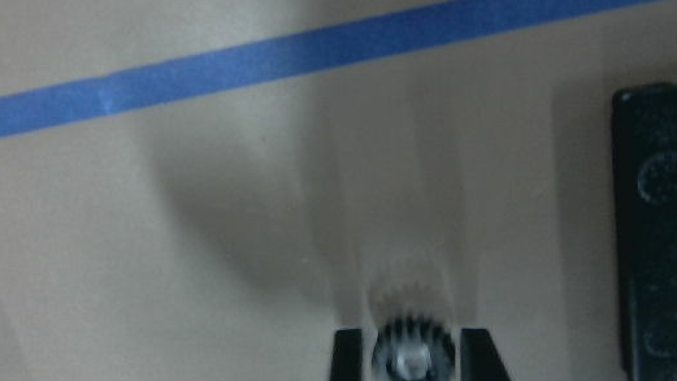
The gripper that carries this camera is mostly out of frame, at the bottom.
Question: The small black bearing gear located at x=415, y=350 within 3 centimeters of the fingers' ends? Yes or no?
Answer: Yes.

